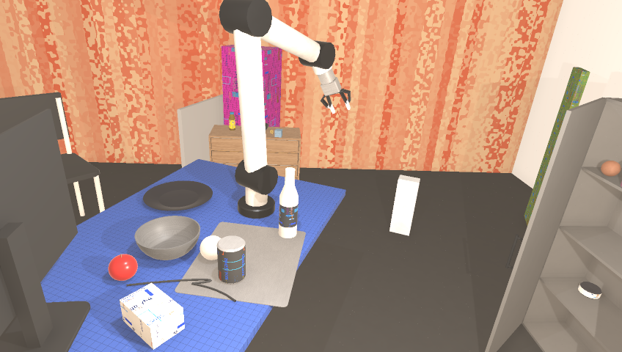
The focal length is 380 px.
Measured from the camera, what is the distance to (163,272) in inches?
41.51

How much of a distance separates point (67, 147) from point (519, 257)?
2.587m

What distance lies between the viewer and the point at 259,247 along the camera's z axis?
1186mm

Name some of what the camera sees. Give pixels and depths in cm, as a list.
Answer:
- can [231,259]: 98.8 cm
- bottle [288,206]: 119.3 cm
- ball [210,247]: 107.6 cm

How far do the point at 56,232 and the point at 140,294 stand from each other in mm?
259

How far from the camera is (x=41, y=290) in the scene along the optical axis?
0.803 meters

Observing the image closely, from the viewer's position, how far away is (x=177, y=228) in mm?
1196

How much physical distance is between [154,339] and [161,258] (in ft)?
0.933

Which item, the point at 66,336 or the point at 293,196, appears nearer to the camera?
the point at 66,336

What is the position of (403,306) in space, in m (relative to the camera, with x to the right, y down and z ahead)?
(0.486, 0.692, 2.024)

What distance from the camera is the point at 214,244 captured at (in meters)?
1.081

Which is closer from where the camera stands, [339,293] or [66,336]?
[66,336]

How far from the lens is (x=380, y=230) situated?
2707mm

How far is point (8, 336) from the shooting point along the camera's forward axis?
2.691 feet

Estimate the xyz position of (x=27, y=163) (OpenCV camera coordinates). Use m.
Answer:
(-0.592, -0.027, 0.800)

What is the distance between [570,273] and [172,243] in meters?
1.821

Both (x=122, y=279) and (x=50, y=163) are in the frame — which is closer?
(x=50, y=163)

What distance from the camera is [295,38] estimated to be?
1291mm
